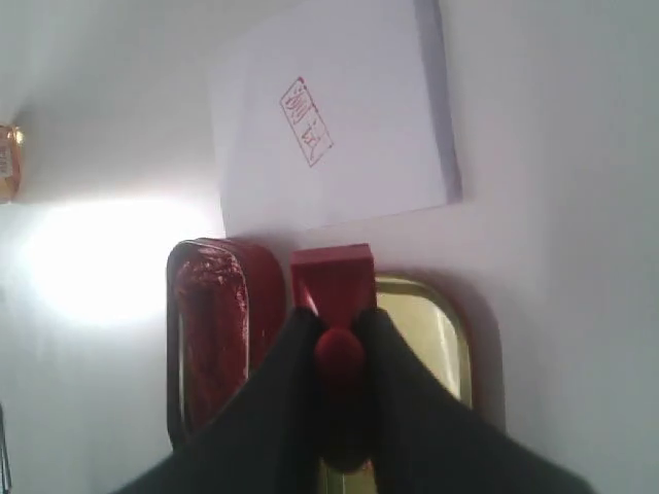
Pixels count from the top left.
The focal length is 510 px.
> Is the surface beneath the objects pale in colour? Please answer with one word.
Yes
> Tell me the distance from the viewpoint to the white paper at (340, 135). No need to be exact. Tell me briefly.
Approximately 23 centimeters.
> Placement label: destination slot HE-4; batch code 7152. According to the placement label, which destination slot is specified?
The specified destination slot is HE-4.
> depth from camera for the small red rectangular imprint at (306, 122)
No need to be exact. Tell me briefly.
Roughly 24 centimeters.
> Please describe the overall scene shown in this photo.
A pale surface holds a stack of white paper bearing a red rectangular imprint. Below it are an open container with a red interior and a red block in front of a yellowish interior, with a dark gripper reaching in from the bottom edge. A bright reflection appears on the left side of the surface.
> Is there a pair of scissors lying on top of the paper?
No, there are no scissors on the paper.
